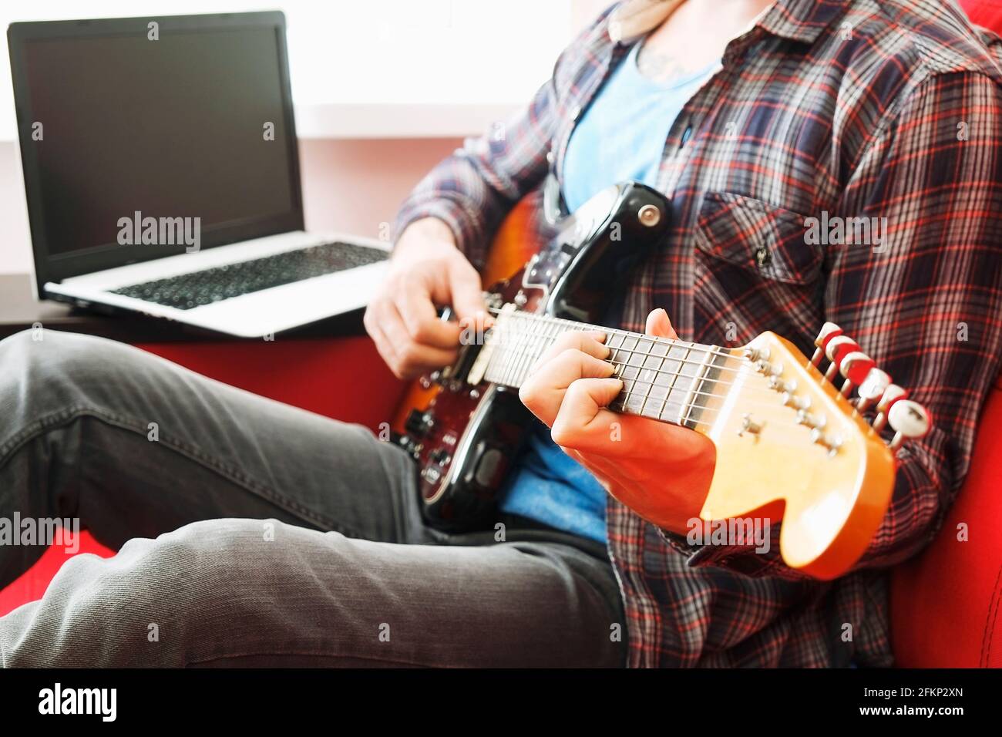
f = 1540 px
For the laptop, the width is 0.34 m.
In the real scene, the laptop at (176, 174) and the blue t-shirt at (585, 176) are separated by 0.48 m, point to point.
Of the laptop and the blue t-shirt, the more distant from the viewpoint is the laptop.
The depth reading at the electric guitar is 1.00 m.
